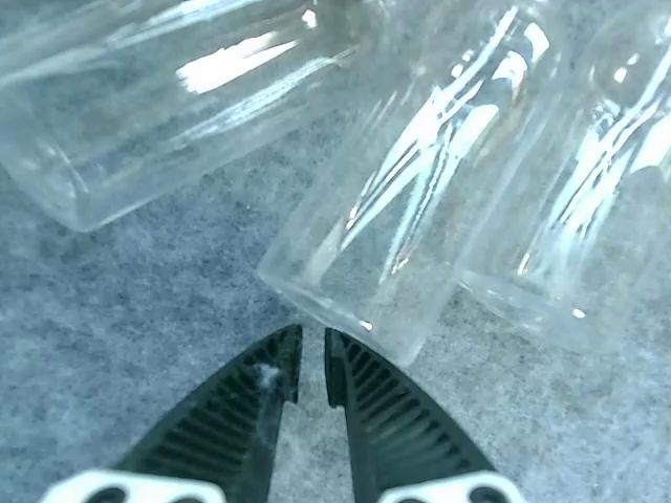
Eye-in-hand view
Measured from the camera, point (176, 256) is one hundred twenty-six millimetres away.
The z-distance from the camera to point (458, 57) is one hundred forty-two millimetres.
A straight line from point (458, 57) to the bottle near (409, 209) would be forty-nine millimetres long.
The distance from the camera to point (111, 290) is one hundred twenty-three millimetres.
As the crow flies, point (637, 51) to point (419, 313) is one hundred ten millimetres.
